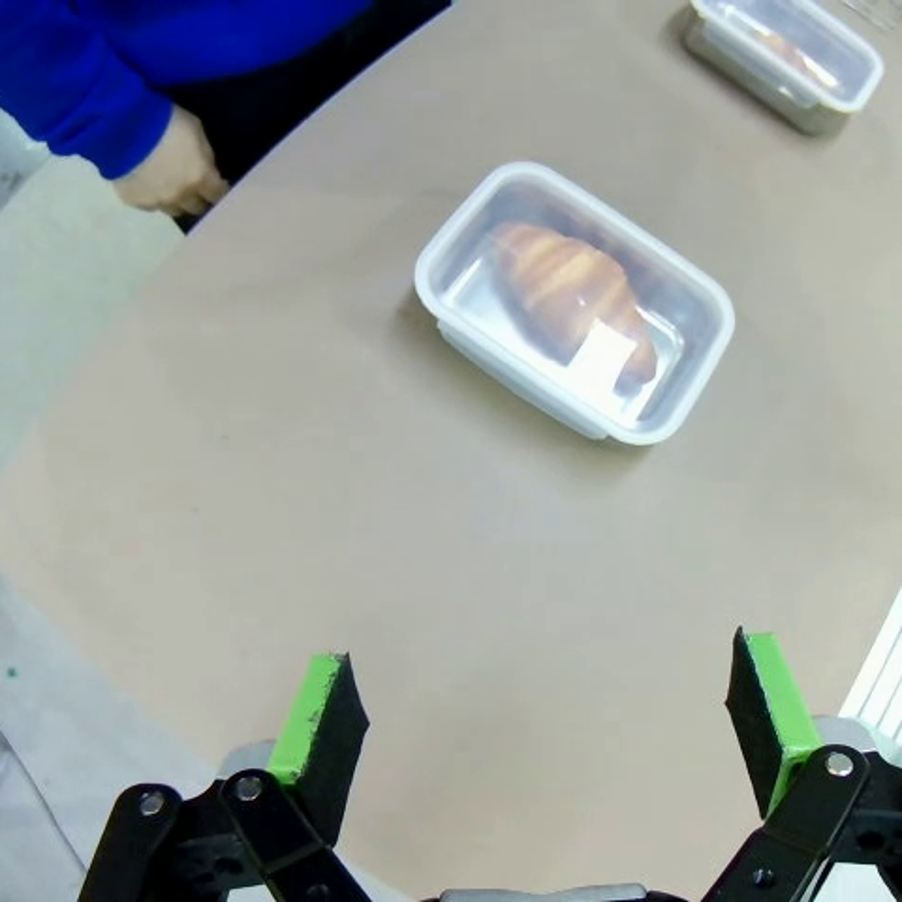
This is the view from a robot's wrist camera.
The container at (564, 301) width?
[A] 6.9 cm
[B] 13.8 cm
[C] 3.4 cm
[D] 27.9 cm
B
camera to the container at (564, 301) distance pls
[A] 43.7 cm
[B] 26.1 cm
A
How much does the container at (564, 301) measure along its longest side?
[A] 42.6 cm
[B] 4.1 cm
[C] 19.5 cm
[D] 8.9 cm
C
